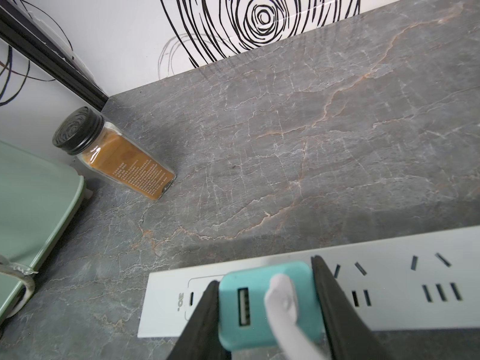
Input: If the teal charger at [244, 286] rolls and bumps the white power strip at [478, 276], does the white power strip at [478, 276] get pushed left or right as the camera sees it?
Output: right
Input: For a person facing the camera, which one is on their left, the white power strip at [478, 276] or the teal charger at [244, 286]?
Output: the white power strip
